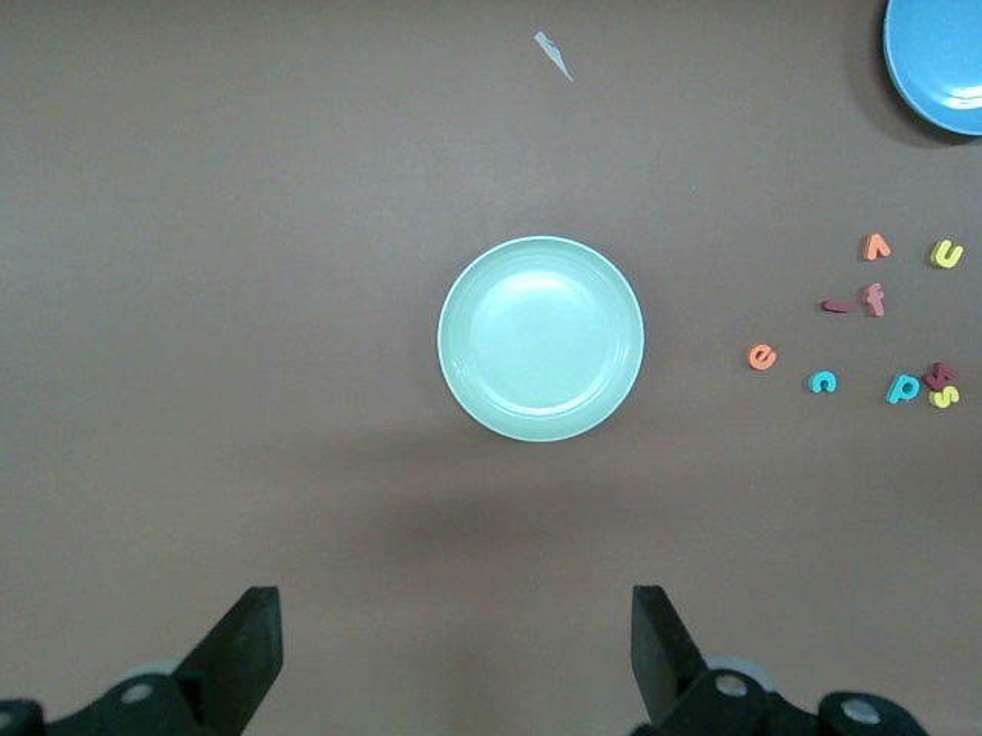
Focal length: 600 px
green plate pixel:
x=540, y=339
